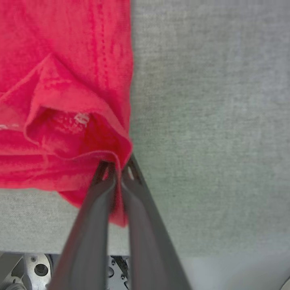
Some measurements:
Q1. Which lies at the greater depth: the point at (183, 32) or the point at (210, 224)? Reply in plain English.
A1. Out of the point at (183, 32) and the point at (210, 224), the one further from the camera is the point at (210, 224).

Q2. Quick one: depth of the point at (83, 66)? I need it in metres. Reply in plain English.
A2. The z-distance from the camera to the point at (83, 66) is 0.093 m.

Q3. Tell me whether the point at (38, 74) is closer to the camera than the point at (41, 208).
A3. yep

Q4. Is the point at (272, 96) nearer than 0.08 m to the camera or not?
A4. nope

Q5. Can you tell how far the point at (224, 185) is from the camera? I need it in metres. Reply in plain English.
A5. Relative to the camera, the point at (224, 185) sits at a depth of 0.117 m.

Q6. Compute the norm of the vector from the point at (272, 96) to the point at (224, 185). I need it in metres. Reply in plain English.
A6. The point at (272, 96) and the point at (224, 185) are 0.051 m apart.

